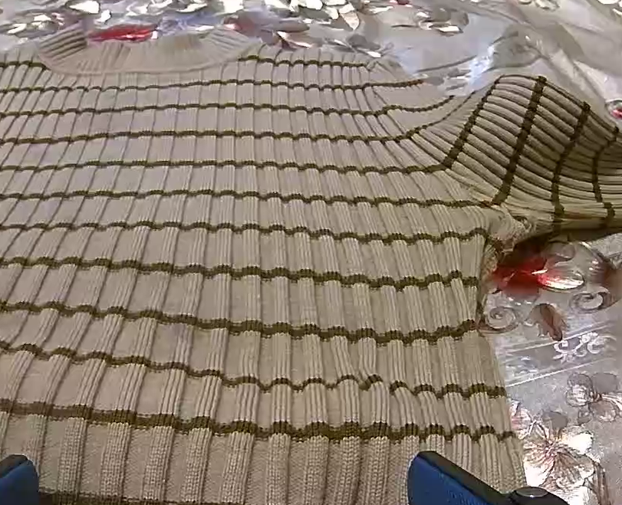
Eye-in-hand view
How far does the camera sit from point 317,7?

Approx. 480 mm

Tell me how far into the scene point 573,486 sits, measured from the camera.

Approx. 158 mm

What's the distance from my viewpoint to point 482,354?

Approx. 202 mm

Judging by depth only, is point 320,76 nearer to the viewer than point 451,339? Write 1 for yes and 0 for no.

0

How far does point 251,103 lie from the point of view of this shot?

Approx. 324 mm

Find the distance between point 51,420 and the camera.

Approx. 160 mm

